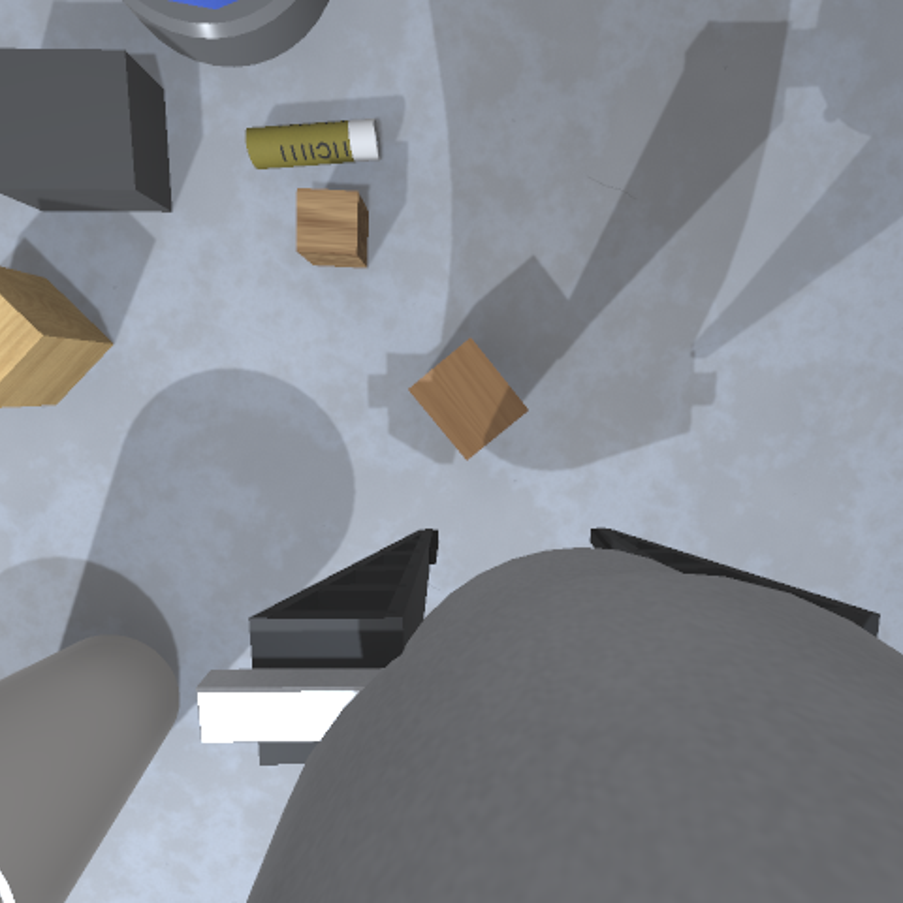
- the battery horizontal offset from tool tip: left 7.4 cm
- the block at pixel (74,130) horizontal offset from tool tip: left 15.8 cm
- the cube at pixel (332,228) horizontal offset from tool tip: left 6.6 cm
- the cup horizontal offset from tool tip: left 15.0 cm
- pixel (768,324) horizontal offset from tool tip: right 11.5 cm
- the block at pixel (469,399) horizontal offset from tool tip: left 1.5 cm
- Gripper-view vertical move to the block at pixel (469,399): up
